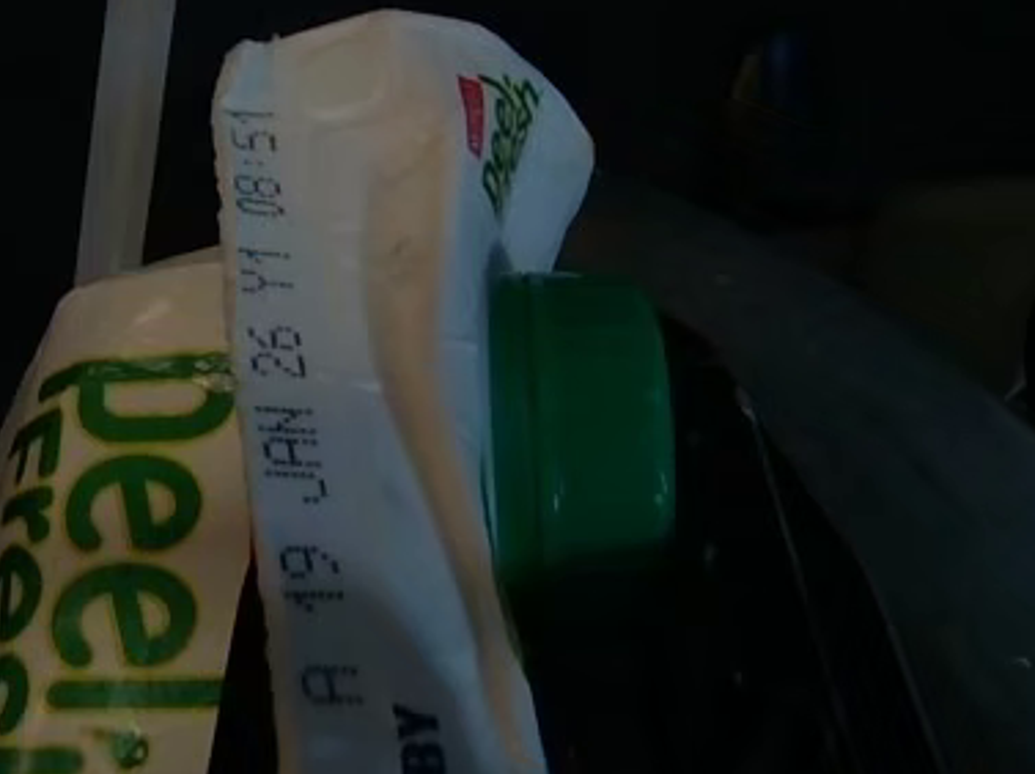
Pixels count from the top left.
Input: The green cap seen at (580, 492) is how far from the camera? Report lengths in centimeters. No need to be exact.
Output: 7 centimeters
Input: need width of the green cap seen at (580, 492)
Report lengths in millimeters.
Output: 12 millimeters
